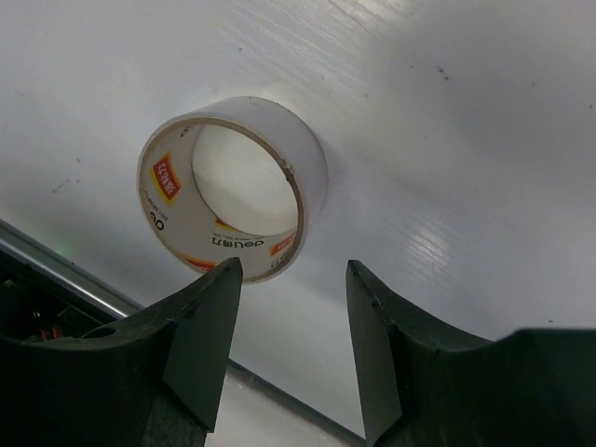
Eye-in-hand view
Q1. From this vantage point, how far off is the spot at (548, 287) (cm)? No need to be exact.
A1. Looks like 19 centimeters.

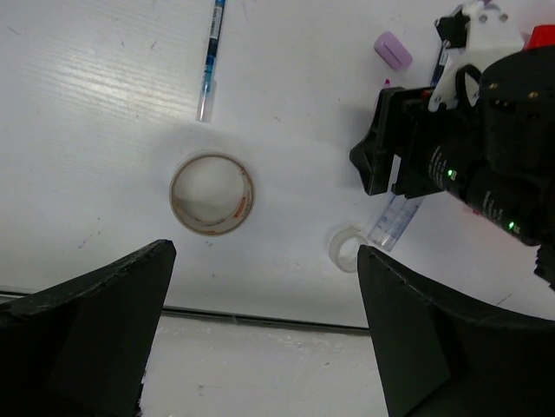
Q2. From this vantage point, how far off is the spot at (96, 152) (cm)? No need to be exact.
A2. Looks like 34 centimeters.

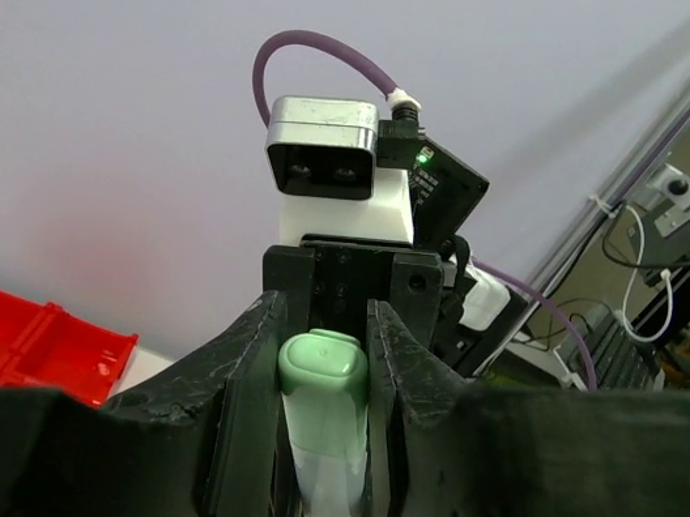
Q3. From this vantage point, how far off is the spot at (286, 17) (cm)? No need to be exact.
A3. Looks like 63 centimeters.

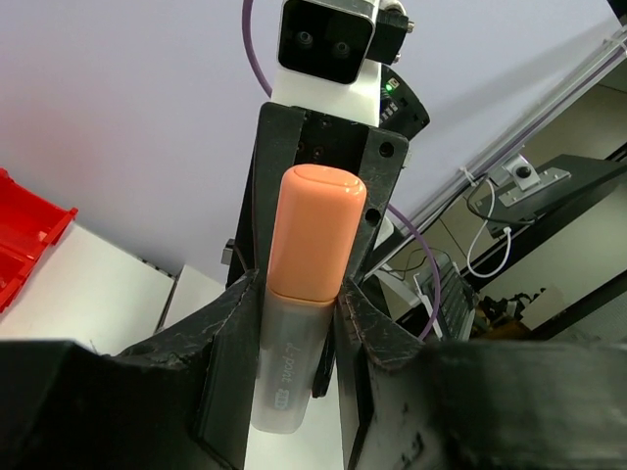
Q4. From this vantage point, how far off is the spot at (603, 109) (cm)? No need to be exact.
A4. Looks like 317 centimeters.

